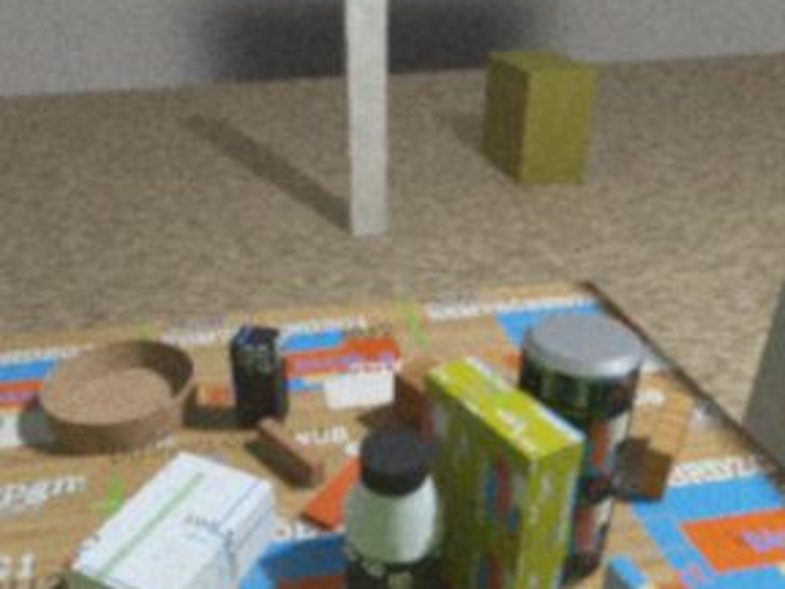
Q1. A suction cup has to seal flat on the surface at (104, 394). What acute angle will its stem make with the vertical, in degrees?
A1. 1

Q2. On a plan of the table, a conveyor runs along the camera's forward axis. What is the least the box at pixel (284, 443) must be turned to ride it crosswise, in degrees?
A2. 46

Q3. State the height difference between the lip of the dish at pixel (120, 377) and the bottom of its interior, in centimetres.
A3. 2.5

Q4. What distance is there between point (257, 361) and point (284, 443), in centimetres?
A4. 5.4

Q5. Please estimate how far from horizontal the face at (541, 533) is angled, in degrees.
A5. 90

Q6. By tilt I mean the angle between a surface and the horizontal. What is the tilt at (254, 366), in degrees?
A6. 90

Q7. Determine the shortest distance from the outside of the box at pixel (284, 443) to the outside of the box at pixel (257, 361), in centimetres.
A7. 0.7

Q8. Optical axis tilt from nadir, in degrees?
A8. 63

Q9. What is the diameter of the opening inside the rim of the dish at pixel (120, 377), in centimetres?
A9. 10.0

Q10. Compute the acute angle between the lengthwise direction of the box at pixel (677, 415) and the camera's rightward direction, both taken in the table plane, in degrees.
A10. 61

